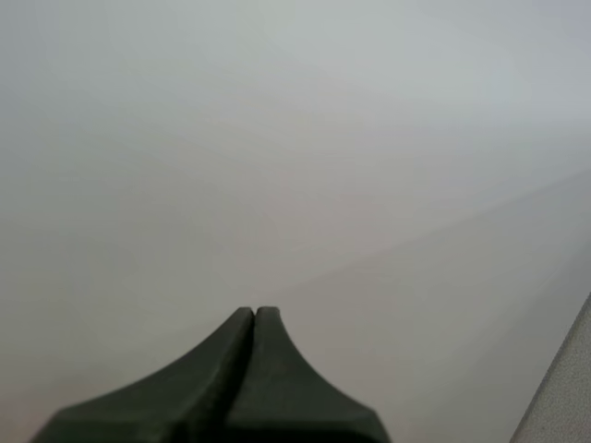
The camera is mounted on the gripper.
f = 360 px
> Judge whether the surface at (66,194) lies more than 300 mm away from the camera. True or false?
True
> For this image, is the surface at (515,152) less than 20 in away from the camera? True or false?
True
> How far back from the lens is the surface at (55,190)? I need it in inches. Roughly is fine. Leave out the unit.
15
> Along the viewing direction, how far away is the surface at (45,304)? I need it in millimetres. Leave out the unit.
421
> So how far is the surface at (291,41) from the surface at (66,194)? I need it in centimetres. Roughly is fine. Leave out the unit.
28
